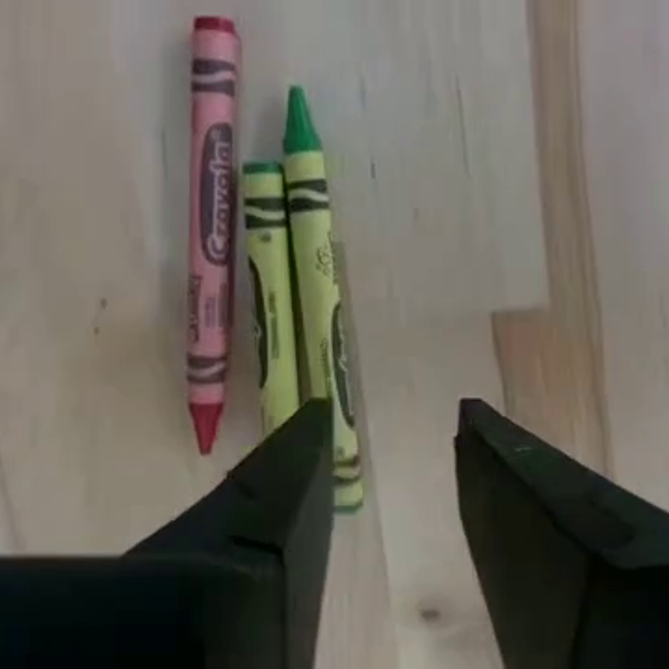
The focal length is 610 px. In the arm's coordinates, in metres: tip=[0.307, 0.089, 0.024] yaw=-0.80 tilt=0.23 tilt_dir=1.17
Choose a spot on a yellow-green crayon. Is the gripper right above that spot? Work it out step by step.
Yellow-green crayon: pixel (326, 344)
Spot straight below the gripper: (407, 393)
Offset right in the picture ≈ -0.018 m
Offset up in the picture ≈ 0.012 m
Picture right, in the arm's axes = (cos(yaw), sin(yaw)) = (cos(-0.80), sin(-0.80)) = (0.697, -0.717)
Picture up, in the arm's axes = (-sin(yaw), cos(yaw)) = (0.717, 0.697)
Move = offset right × picture right + offset up × picture up = -0.018 × (0.697, -0.717) + 0.012 × (0.717, 0.697) = (-0.004, 0.021) m
New position = tip + move = (0.307, 0.089) + (-0.004, 0.021) = (0.303, 0.110) m
Distance to move = √((-0.004)² + 0.021²) = 0.021 m
Lined up (within 0.02 m)? 0.021 ≥ 0.02, so no
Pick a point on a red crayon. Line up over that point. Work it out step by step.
Red crayon: pixel (214, 36)
Spot straight below the gripper: (407, 393)
Offset right in the picture ≈ -0.039 m
Offset up in the picture ≈ 0.074 m
Picture right, in the arm's axes = (cos(yaw), sin(yaw)) = (cos(-0.80), sin(-0.80)) = (0.697, -0.717)
Picture up, in the arm's axes = (-sin(yaw), cos(yaw)) = (0.717, 0.697)
Move = offset right × picture right + offset up × picture up = -0.039 × (0.697, -0.717) + 0.074 × (0.717, 0.697) = (0.026, 0.080) m
New position = tip + move = (0.307, 0.089) + (0.026, 0.080) = (0.333, 0.169) m
Distance to move = √(0.026² + 0.080²) = 0.084 m
Lined up before moving (within 0.02 m)? 0.084 ≥ 0.02, so no
